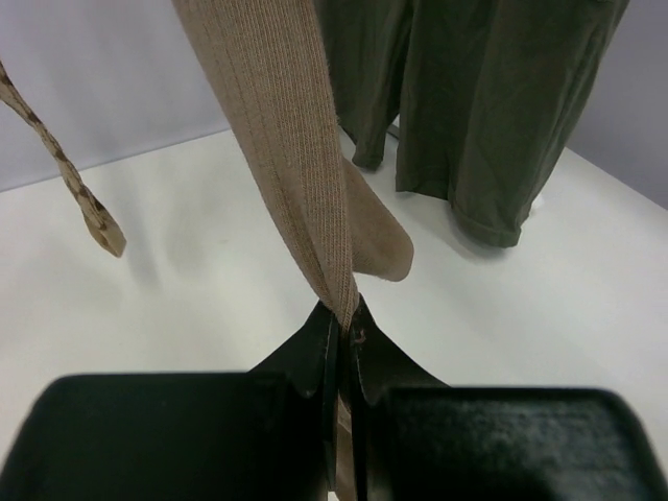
3D distance between the surface at (230,248) and the surface at (497,118): 0.32 m
foreground pick, the surface at (618,355) vs the surface at (511,62): the surface at (511,62)
the surface at (496,208) depth: 0.39 m
camera-to-surface at (497,118) distance: 0.35 m
the surface at (230,248) depth estimate: 0.48 m
